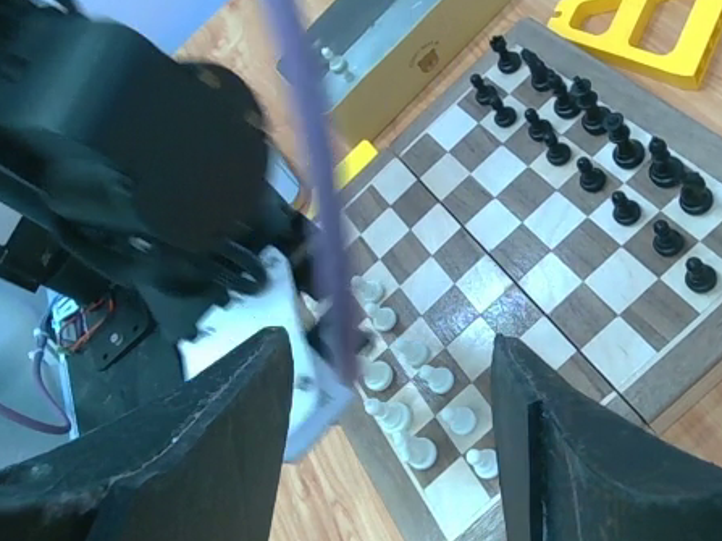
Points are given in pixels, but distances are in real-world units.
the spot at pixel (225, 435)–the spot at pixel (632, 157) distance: 365 millimeters
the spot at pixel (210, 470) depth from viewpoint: 93 millimeters
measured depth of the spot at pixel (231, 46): 795 millimeters
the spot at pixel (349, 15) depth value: 640 millimeters
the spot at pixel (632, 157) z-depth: 403 millimeters
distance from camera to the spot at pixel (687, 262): 342 millimeters
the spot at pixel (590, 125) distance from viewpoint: 431 millimeters
